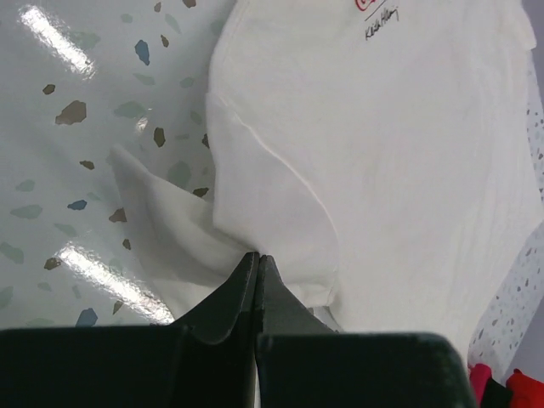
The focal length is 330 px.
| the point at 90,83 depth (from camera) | 21 centimeters |
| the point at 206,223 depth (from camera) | 19 centimeters |
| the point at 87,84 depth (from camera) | 21 centimeters |
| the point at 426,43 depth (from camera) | 39 centimeters |
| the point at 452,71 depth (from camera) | 43 centimeters |
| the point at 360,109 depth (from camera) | 34 centimeters |
